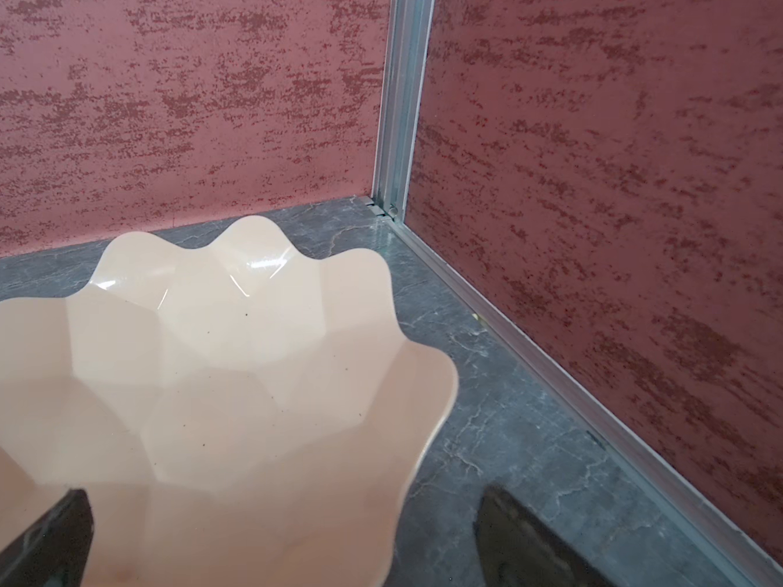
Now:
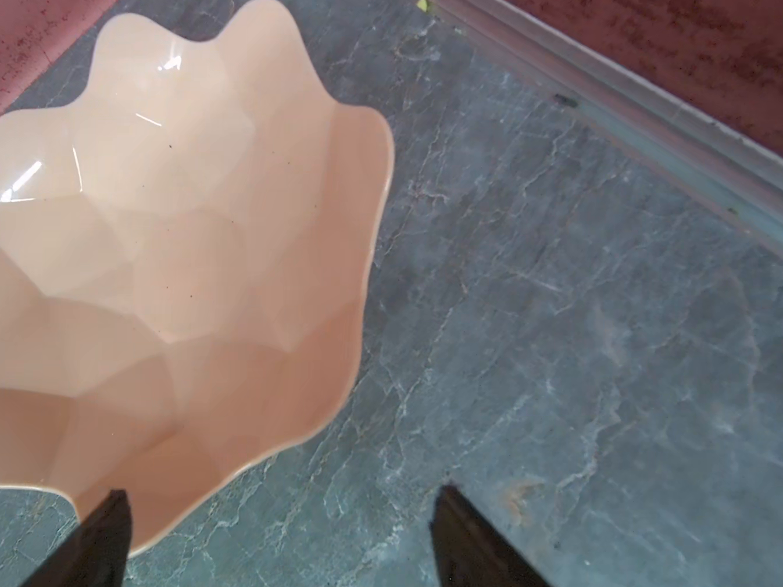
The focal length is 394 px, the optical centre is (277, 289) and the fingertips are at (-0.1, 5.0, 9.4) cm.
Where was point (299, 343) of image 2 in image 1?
[308, 538]
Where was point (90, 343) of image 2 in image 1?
[84, 441]
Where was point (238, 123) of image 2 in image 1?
[313, 322]
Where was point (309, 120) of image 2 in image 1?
[378, 344]
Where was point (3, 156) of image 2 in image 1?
[118, 257]
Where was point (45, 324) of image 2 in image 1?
[58, 400]
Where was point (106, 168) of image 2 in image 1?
[186, 304]
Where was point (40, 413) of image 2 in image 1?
[0, 480]
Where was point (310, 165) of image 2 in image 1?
[367, 379]
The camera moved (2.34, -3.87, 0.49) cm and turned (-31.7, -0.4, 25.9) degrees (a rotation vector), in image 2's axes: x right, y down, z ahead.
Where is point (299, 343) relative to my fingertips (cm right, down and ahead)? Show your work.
Match in image 1: (308, 538)
Lens distortion: small, but non-square pixels can throw off triangulation
Depth by eye ≈ 19.4 cm
Right of the camera ≈ 1.1 cm
Down from the camera ≈ 2.5 cm
From the fingertips = (right, down, depth) − fingertips = (1.1, 2.5, 19.4) − (-0.1, 5.0, 9.4) = (1.2, -2.5, 10.0) cm
If I closed now, would that point be between the fingertips? no
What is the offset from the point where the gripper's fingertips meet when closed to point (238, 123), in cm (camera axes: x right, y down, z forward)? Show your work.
Match in image 1: (313, 322)
Lens distortion: small, but non-square pixels can throw off triangulation
Depth by eye ≈ 23.7 cm
Right of the camera ≈ -2.4 cm
Down from the camera ≈ -9.4 cm
From the fingertips = (right, down, depth) − fingertips = (-2.4, -9.4, 23.7) − (-0.1, 5.0, 9.4) = (-2.3, -14.4, 14.3) cm
If I closed now, would that point be between the fingertips? no
